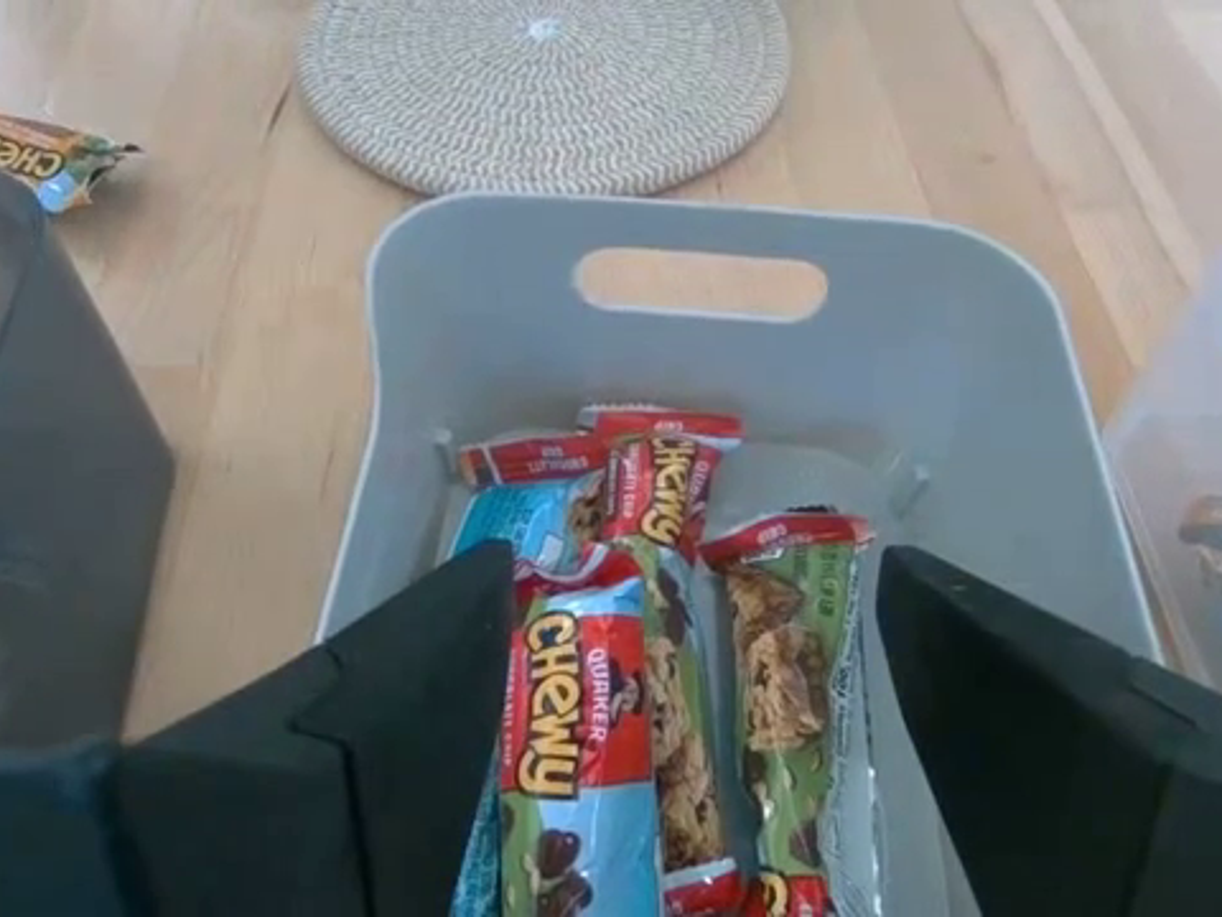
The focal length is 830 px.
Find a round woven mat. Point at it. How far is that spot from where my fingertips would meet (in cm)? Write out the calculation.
Where the fingertips would meet: at (701, 600), depth ≈ 10.9 cm
Round woven mat: at (546, 77), depth ≈ 31.6 cm
Forward = object depth - fingertip depth = 31.6 - 10.9 = 20.7 cm
Right of the fingertips ≈ -3.9 cm
Down from the fingertips ≈ -16.5 cm
Distance = √(forward² + right² + down²) = √(20.7² + (-3.9)² + (-16.5)²) = 26.8 cm
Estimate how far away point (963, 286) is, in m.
0.178
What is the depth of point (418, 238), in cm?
17.4
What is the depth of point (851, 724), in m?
0.179
